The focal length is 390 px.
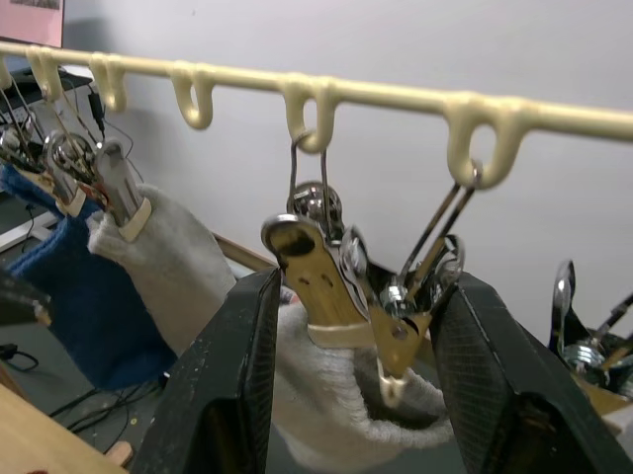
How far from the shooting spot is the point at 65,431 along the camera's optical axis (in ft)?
0.932

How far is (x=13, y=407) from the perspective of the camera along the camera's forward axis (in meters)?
0.295

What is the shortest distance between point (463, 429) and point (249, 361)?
44 millimetres

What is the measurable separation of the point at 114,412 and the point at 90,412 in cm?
5.4

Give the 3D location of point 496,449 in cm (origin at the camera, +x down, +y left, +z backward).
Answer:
(3.7, -3.0, -6.5)

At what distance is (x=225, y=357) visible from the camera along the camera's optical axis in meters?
0.066

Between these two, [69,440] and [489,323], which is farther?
[69,440]

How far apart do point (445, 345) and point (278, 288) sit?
0.132ft

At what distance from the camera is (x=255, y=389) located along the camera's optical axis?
6.6 centimetres

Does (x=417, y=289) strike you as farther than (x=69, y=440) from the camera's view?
No

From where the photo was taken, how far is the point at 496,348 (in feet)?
0.217

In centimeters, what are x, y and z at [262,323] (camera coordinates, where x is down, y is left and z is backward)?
(1.7, 1.1, -7.6)

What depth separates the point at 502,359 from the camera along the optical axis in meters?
0.064

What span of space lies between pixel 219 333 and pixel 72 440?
0.972 ft

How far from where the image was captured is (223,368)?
64 millimetres

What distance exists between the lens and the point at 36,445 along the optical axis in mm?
275
